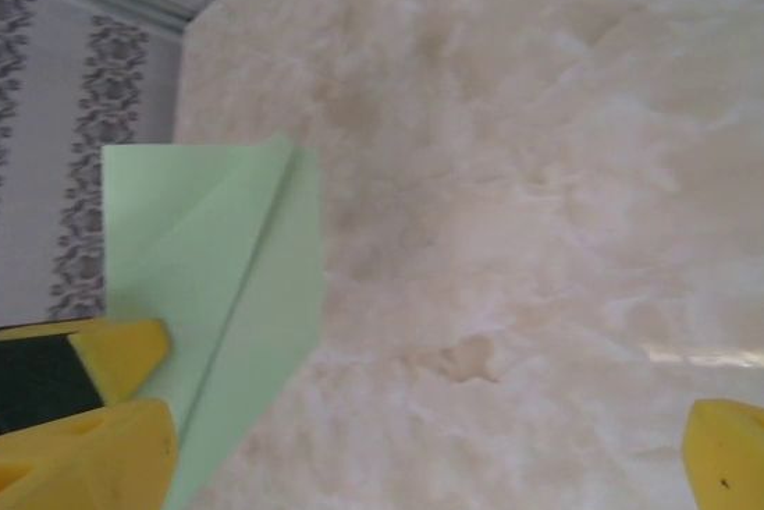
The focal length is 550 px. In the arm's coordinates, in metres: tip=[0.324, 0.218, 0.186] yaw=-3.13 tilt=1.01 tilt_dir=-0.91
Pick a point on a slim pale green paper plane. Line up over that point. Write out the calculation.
Slim pale green paper plane: pixel (215, 244)
Where the gripper would land: (740, 398)
Gap right in the picture ≈ -0.154 m
Gap up in the picture ≈ 0.065 m
Picture right, in the arm's axes = (cos(yaw), sin(yaw)) = (cos(-3.13), sin(-3.13)) = (-1.000, -0.012)
Picture up, in the arm's axes = (-sin(yaw), cos(yaw)) = (0.012, -1.000)
Move = gap right × picture right + gap up × picture up = -0.154 × (-1.000, -0.012) + 0.065 × (0.012, -1.000) = (0.155, -0.063) m
New position = tip + move = (0.324, 0.218) + (0.155, -0.063) = (0.479, 0.155) m
Distance to move = √(0.155² + (-0.063)²) = 0.167 m
Already lined up (within 0.02 m)? 0.167 ≥ 0.02, so no
